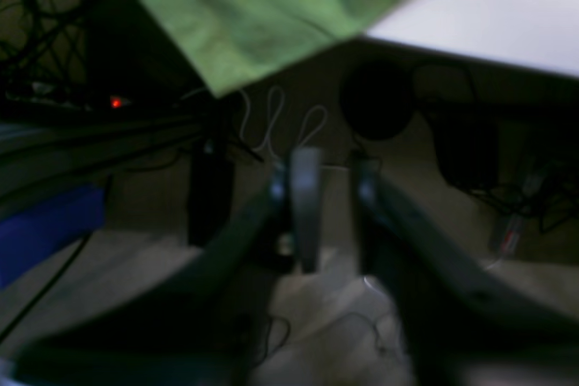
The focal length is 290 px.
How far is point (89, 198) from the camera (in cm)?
26.5
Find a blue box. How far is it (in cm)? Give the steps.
Pixel: (38, 231)
Endpoints: (28, 208), (56, 251)
Size in pixels = sqrt((56 - 28)^2 + (251 - 208)^2) = 51 px
Actual size ≈ 4.1 cm
Distance = focal length * actual size / size in pixels = 290 * 4.1 / 51 = 23.3 cm
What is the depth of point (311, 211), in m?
0.091
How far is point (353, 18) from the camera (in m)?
0.136
